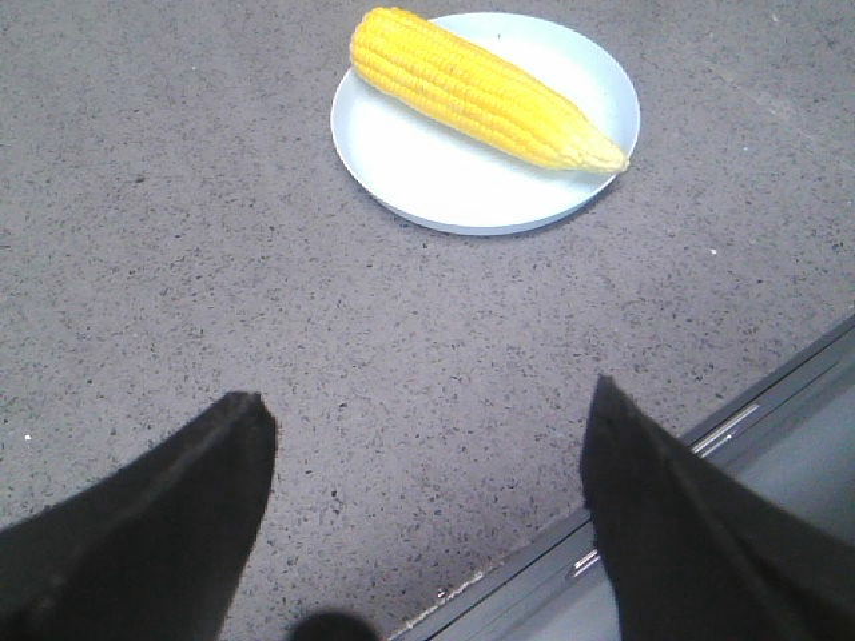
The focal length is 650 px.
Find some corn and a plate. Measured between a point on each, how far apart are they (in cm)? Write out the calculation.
Corn: at (410, 59), depth ≈ 37.6 cm
Plate: at (441, 179), depth ≈ 38.2 cm
Gap in the image plane ≈ 7.0 cm
Depth gap = 38.2 - 37.6 = 0.6 cm
Straight-line distance = √(gap in the image plane² + depth gap²) = √(7.0² + 0.6²) = 7.0 cm
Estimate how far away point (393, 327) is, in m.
0.34
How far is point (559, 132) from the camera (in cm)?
35.1
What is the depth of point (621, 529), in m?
0.10
